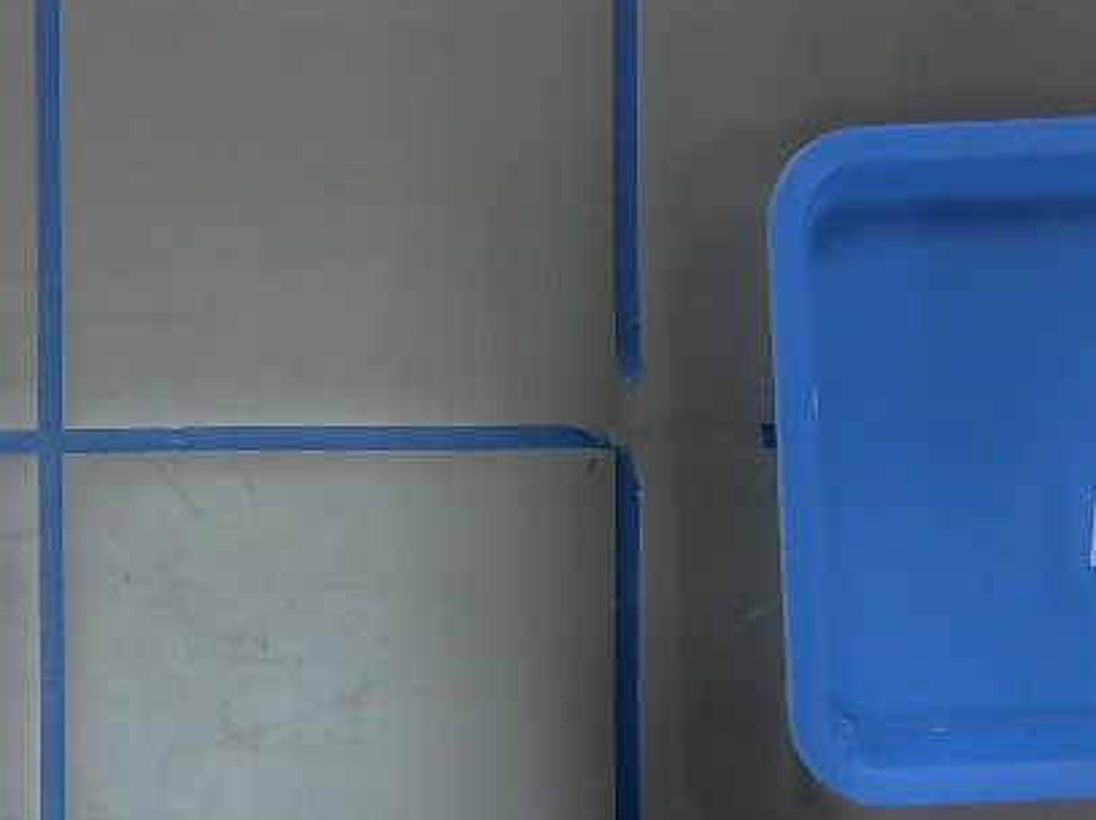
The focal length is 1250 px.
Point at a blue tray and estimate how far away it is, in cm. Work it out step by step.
Position in the image: (1035, 314)
Edge pixels: (1030, 122), (1054, 794)
Span in pixels = √((1054 − 1030)² + (794 − 122)²) = 672 px
Actual span ≈ 26.3 cm
Depth = focal length × actual span ÷ span in pixels = 1250 × 26.3 ÷ 672 = 48.9 cm
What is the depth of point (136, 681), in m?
0.53
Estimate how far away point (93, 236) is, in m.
0.53
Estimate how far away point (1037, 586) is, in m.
0.52
